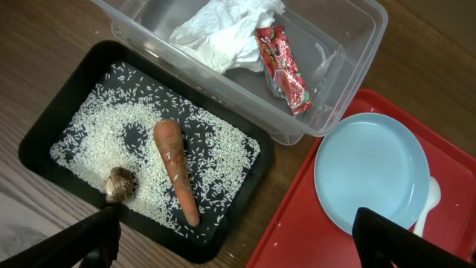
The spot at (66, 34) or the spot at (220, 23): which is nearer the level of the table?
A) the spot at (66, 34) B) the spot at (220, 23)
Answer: A
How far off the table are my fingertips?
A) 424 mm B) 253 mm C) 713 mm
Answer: B
